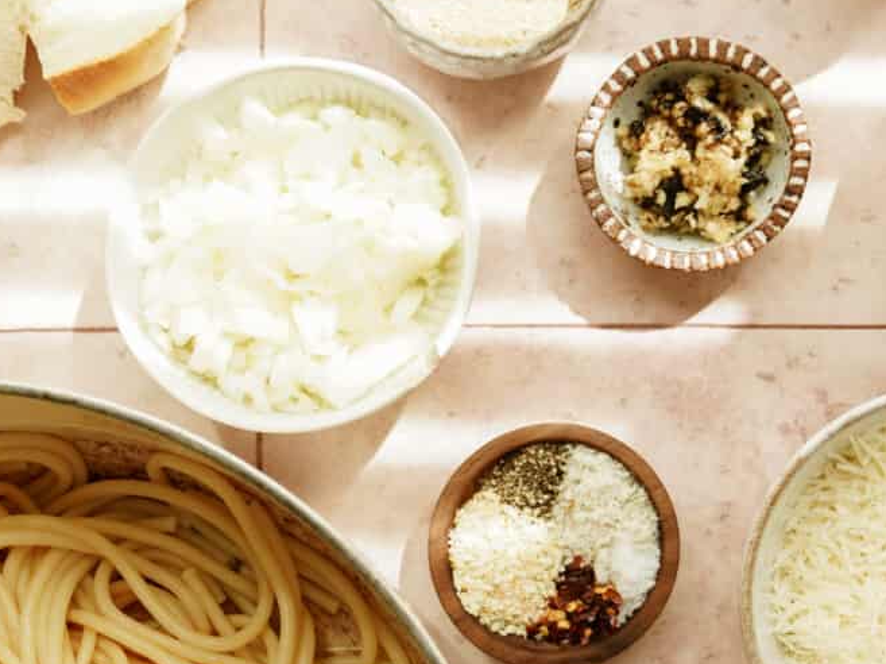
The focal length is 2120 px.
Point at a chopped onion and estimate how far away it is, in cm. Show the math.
Pixel: (297, 257)
Endpoints: (173, 354), (429, 147)
Span in pixels = √((429 − 173)² + (354 − 147)²) = 329 px
Real span ≈ 9.0 cm
Depth = focal length × real span / span in pixels = 2120 × 9.0 / 329 = 58.0 cm
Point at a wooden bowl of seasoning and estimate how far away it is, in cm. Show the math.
Pixel: (553, 548)
Endpoints: (433, 587), (672, 505)
Span in pixels = √((672 − 433)² + (587 − 505)²) = 253 px
Real span ≈ 7.1 cm
Depth = focal length × real span / span in pixels = 2120 × 7.1 / 253 = 59.5 cm
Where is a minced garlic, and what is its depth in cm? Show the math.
Pixel: (697, 158)
Endpoints: (689, 234), (705, 74)
Span in pixels = √((705 − 689)² + (234 − 74)²) = 161 px
Real span ≈ 4.5 cm
Depth = focal length × real span / span in pixels = 2120 × 4.5 / 161 = 59.3 cm
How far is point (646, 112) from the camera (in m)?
0.602
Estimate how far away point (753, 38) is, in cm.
61.7
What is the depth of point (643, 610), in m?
0.591
